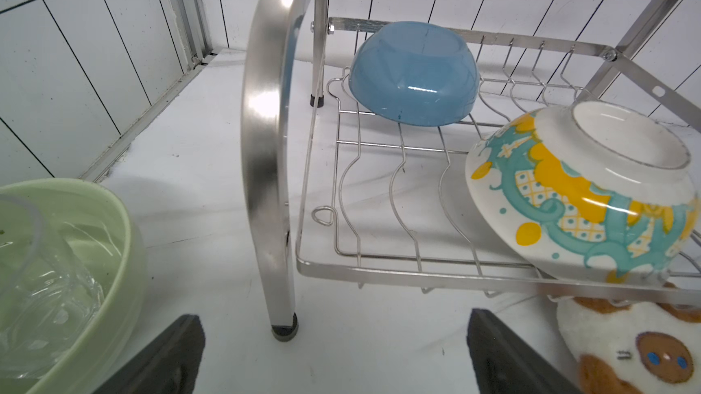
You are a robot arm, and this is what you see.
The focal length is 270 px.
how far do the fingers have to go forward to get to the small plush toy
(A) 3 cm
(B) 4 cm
(A) 3 cm
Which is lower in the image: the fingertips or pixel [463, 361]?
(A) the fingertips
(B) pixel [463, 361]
(B) pixel [463, 361]
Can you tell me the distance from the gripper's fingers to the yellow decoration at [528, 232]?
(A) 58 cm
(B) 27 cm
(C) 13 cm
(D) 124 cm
(C) 13 cm
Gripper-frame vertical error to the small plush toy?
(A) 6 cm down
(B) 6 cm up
(A) 6 cm down
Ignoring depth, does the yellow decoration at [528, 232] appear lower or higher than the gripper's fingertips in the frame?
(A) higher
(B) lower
(A) higher
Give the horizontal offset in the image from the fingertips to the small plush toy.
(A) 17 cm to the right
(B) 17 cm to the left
(A) 17 cm to the right
